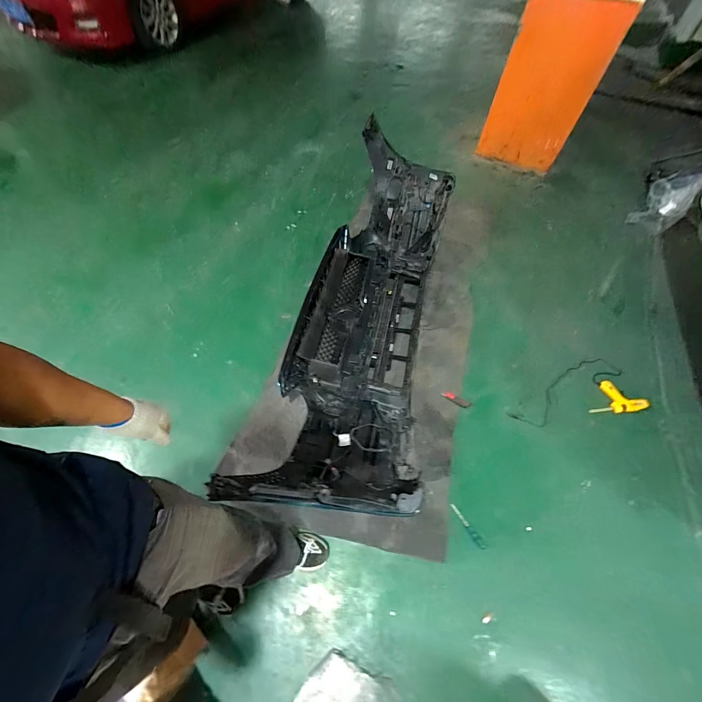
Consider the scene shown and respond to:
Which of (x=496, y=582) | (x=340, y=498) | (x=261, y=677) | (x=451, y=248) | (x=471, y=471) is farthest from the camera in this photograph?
(x=451, y=248)

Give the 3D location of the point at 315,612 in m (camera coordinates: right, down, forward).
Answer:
(-0.122, 0.885, 1.074)

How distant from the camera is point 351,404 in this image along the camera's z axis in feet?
4.409

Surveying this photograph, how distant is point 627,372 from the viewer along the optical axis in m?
1.590

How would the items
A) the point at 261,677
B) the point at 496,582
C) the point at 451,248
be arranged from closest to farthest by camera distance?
the point at 261,677, the point at 496,582, the point at 451,248

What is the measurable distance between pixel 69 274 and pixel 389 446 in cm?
218.7

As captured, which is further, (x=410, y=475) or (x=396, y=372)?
(x=396, y=372)

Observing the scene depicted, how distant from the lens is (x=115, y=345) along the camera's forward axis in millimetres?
1612

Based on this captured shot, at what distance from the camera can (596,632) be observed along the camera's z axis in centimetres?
110.9

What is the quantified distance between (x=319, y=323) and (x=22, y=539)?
1.407 m

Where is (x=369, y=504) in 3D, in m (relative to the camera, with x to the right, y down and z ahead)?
(0.053, 0.438, 0.904)

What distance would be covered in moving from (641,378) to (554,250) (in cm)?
86.3

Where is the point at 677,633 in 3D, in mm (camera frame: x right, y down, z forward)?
(1065, 922, 1035)

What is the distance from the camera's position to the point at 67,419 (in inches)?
18.23

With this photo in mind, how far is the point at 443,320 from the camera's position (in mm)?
1687

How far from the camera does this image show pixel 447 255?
195.6 cm

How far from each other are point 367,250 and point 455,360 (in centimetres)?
79.0

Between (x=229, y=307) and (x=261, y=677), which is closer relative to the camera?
(x=261, y=677)

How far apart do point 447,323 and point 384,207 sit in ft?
2.737

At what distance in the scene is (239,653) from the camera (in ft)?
3.350

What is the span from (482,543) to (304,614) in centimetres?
67.8

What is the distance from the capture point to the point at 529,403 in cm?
150.8
